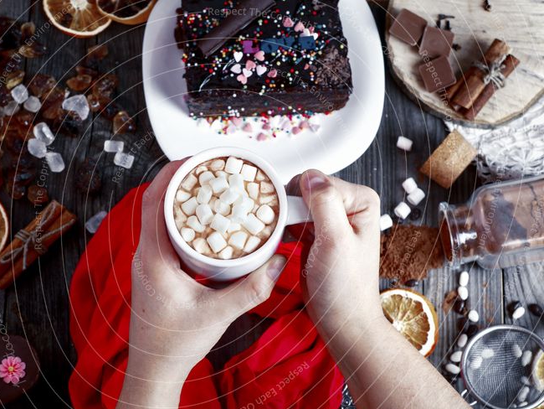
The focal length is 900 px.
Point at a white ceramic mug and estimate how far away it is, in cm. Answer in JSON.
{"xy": [244, 262], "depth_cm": 60.9}
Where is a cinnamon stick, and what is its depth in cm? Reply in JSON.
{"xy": [36, 248], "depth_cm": 78.8}
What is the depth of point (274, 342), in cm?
73.9
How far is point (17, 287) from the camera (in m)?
0.795
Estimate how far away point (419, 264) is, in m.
0.787
